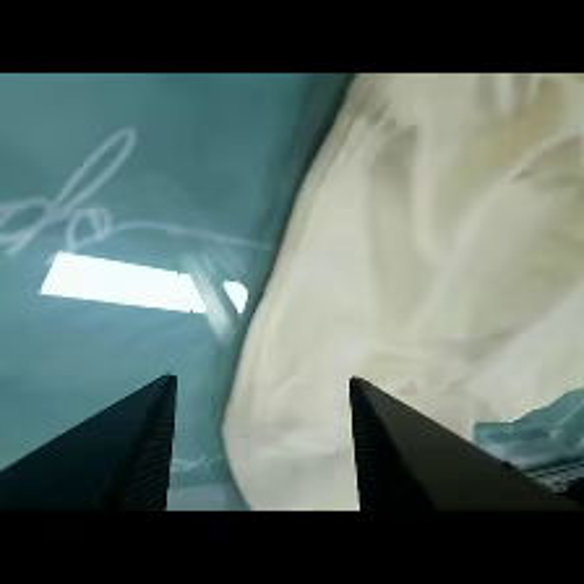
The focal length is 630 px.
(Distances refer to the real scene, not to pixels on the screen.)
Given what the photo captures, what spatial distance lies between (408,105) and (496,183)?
0.248ft

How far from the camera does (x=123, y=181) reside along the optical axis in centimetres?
16.7

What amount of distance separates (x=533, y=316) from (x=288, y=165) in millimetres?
226

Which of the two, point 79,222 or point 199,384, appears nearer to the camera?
point 79,222

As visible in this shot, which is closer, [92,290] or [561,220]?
[92,290]

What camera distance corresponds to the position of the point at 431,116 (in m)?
0.212

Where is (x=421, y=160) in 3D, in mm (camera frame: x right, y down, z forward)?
(53, -51, 224)

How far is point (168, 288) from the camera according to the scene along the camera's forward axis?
20.1cm

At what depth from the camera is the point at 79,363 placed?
0.202 m

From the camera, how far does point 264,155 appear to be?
18.6cm

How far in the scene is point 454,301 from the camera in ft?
0.983

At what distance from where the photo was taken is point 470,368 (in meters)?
0.359

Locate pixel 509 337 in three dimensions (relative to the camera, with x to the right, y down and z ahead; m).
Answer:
(0.137, 0.020, 0.361)

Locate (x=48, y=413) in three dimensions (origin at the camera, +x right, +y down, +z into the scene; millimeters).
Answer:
(-75, 37, 210)

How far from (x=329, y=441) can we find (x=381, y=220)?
144 millimetres

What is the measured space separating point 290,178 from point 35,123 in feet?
0.263

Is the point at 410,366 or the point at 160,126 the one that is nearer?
the point at 160,126

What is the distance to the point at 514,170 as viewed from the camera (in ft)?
0.854

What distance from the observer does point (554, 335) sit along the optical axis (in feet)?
1.294

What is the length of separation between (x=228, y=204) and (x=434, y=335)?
15.8cm
